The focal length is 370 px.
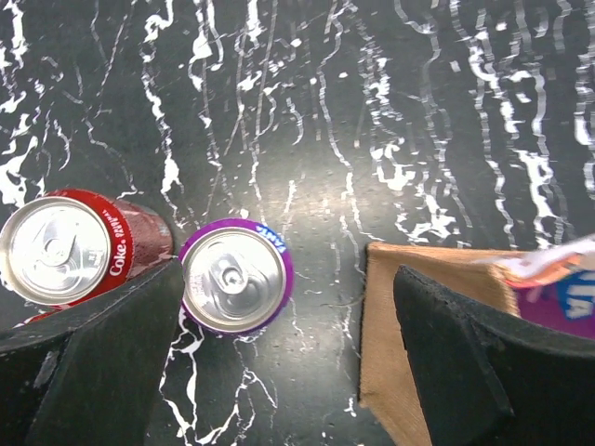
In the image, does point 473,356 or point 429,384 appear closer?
point 473,356

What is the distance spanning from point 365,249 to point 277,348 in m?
0.110

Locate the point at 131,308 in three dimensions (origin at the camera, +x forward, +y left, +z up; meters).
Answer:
(0.102, 0.045, -0.024)

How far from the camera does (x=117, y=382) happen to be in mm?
94

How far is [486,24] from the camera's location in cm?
32.5

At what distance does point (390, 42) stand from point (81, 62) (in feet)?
0.854

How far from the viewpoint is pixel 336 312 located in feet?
0.995

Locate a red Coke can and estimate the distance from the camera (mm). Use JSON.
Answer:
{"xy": [60, 249], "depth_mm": 177}

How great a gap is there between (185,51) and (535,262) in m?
0.290

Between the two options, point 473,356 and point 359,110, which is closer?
point 473,356

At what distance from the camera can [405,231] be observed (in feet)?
1.020

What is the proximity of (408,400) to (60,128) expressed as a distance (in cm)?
32.4

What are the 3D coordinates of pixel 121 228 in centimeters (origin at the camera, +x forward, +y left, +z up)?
(19.1, 8.9, -0.1)

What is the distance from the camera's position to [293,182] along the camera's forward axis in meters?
0.304

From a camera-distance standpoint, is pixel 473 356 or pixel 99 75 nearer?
pixel 473 356

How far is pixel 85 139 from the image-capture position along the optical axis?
11.45 inches

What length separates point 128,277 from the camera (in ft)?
0.648

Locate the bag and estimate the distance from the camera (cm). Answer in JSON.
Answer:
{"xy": [569, 295], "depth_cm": 24.2}

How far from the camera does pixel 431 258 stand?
0.662ft
